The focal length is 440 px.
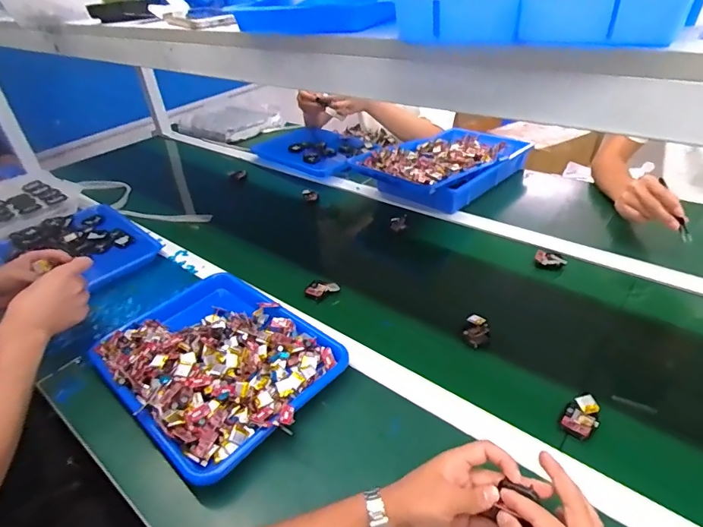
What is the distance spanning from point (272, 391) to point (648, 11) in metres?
0.522

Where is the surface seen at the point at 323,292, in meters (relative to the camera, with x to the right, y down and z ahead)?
(-0.049, 0.050, 0.754)

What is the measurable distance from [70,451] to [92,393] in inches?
4.20

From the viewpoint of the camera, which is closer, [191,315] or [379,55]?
[379,55]

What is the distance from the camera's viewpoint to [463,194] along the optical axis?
0.929 m

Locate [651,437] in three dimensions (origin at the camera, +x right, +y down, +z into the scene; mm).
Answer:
(738, 428, 1086)

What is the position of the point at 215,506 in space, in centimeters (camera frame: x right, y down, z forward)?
(-15.2, 27.1, 49.3)

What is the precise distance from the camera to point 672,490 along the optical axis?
104.0 cm

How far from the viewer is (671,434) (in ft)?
3.484

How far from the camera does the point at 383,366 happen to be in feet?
2.032

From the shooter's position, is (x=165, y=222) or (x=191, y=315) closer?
(x=191, y=315)

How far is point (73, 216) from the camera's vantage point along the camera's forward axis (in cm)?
99.0

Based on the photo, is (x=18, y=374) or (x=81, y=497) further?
(x=81, y=497)

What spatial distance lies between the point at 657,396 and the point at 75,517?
1242mm

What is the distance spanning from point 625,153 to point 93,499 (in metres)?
1.210

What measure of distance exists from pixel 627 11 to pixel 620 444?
46.01 inches

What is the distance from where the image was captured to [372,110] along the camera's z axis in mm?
1139

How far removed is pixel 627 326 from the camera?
3.701 ft

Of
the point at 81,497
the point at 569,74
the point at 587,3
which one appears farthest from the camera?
the point at 81,497

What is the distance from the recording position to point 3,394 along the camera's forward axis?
54.4 cm

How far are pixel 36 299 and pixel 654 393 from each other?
130.0cm

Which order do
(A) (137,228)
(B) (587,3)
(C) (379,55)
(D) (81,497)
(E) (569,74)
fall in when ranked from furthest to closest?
(A) (137,228), (D) (81,497), (C) (379,55), (E) (569,74), (B) (587,3)

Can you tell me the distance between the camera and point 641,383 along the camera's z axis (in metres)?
1.107
